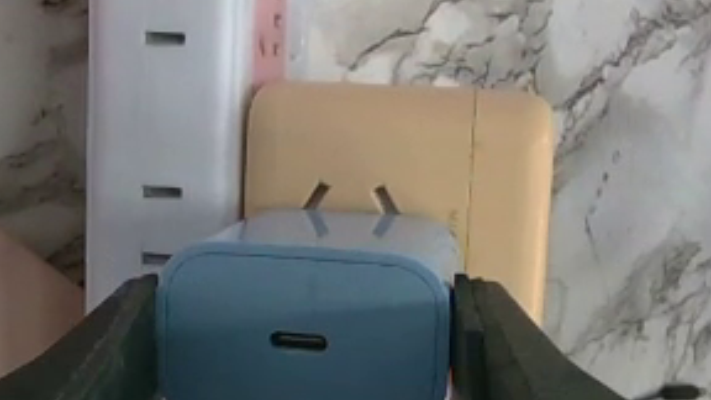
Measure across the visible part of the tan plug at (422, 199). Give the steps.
Real size ~ 5.7 cm
Endpoints: (246, 188), (549, 207)
Size in the image = sqrt((549 - 246)**2 + (207 - 188)**2) = 304 px
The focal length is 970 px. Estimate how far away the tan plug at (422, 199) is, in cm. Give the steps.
Distance = focal length * real size / size in the image = 970 * 5.7 / 304 = 18.2 cm
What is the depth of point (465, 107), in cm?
18.0
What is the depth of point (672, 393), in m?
0.478
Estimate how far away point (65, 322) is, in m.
0.209
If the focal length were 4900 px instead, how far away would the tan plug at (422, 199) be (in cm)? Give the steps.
Distance = focal length * real size / size in the image = 4900 * 5.7 / 304 = 91.9 cm
